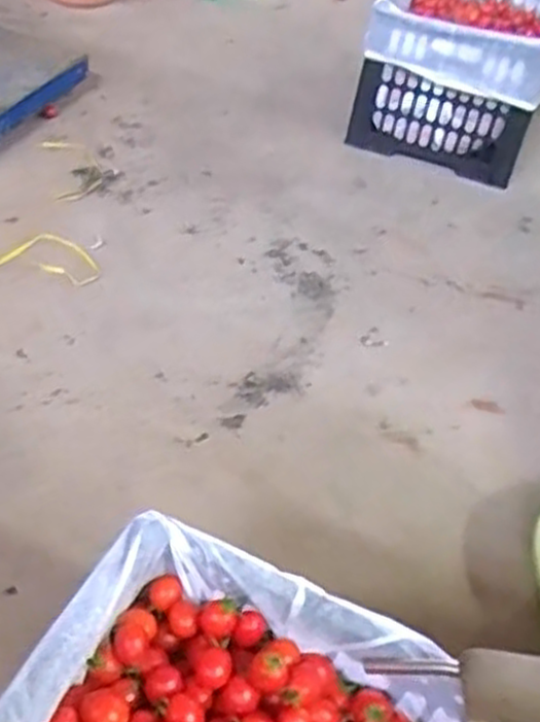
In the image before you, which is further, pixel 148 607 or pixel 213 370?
pixel 213 370

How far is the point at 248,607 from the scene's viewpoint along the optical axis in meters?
0.631

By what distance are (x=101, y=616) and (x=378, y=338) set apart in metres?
0.747

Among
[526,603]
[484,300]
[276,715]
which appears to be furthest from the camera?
[484,300]

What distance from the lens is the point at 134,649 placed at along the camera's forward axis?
59.7cm

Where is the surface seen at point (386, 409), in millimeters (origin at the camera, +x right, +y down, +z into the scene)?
(160, 66, 1140)

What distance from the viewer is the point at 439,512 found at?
1.027m

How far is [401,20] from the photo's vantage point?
58.16 inches

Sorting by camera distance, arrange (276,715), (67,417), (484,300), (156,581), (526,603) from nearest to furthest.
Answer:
1. (276,715)
2. (156,581)
3. (526,603)
4. (67,417)
5. (484,300)

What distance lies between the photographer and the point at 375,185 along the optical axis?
1.551 metres

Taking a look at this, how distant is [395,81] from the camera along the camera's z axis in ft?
5.050

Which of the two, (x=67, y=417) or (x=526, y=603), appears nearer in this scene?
(x=526, y=603)

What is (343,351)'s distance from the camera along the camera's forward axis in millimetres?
1209

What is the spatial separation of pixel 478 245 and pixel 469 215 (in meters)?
0.089

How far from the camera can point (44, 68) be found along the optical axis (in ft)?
5.058

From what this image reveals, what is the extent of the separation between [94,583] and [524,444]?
0.719 metres

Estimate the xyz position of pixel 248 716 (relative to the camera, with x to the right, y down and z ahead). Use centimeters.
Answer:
(-1.5, 24.2, 57.2)

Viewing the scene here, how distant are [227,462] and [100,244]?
1.631 ft

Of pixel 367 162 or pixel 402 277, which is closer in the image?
pixel 402 277

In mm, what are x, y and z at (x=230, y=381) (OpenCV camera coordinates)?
(-55, 28, 1131)

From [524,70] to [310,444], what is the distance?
848 millimetres

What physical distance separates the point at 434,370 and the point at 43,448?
56.7 centimetres

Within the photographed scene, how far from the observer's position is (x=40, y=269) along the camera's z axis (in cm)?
125.9
